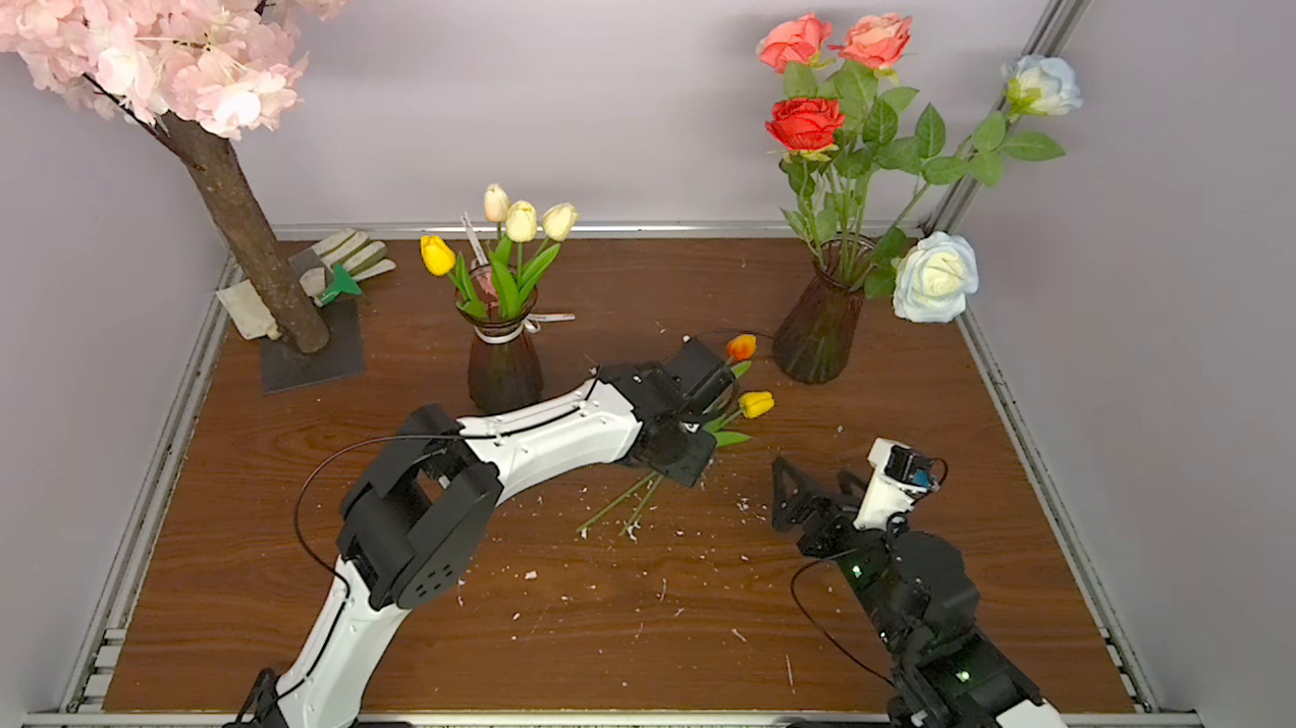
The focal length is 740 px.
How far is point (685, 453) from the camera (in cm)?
82.1
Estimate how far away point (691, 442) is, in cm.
83.6
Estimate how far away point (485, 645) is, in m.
0.83
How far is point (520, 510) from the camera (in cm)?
92.7
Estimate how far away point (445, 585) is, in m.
0.56
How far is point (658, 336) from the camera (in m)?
1.10
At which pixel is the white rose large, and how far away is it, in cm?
(933, 280), 70.5 cm
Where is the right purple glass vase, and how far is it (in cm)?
(813, 339), 97.8 cm
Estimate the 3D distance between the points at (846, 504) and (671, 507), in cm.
25.5
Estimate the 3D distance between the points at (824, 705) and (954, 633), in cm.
21.8
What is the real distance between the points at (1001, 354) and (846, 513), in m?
0.58
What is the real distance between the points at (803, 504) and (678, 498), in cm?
22.5
